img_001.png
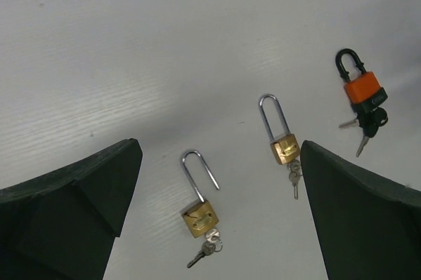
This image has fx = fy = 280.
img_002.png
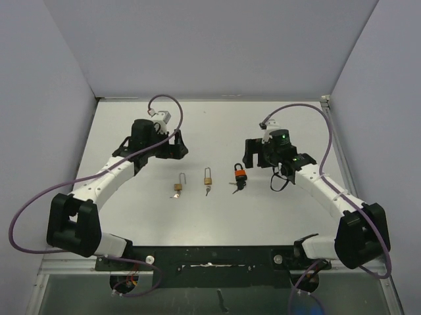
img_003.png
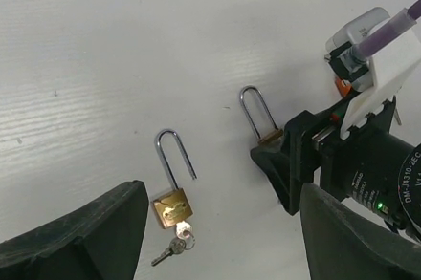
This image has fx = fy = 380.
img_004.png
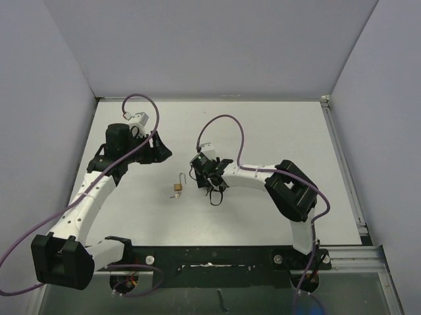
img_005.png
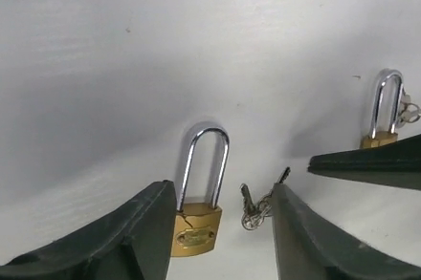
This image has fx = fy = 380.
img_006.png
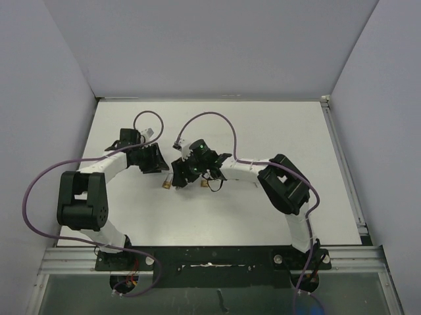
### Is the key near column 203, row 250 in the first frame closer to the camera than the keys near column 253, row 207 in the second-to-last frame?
no

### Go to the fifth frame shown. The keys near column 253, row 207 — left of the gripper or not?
no

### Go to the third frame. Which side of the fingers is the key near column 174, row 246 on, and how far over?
left 49 mm

